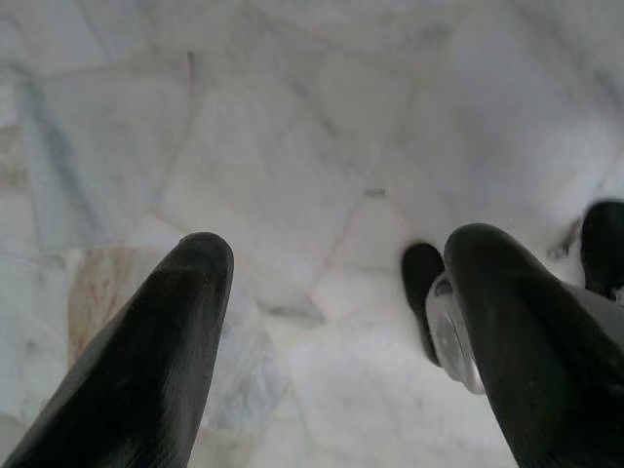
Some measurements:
1. Check whether the distance from the camera to point <503, 221> is below 0.4 metres. Reply YES or NO.
NO
2. Compute the depth of point <315, 451> in camera coordinates.
0.684 metres or so.
3. how far point <177, 94> from point <461, 448>
approx 0.757 metres
